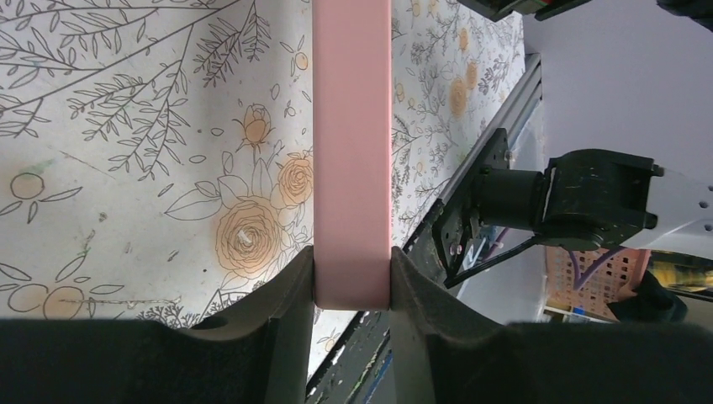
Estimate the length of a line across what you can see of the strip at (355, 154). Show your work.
True span ≈ 2.6 cm
Opposite edges: (314, 155), (391, 154)
Span in pixels = √((391 - 314)² + (155 - 154)²) = 77 px
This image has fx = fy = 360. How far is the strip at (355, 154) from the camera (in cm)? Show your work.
Depth = focal length · true span / span in pixels = 360 · 2.6 / 77 = 12.2 cm
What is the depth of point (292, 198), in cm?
20.2
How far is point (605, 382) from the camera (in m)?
0.030
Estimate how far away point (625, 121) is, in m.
0.564
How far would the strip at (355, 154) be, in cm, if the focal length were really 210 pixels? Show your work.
Depth = focal length · true span / span in pixels = 210 · 2.6 / 77 = 7.1 cm
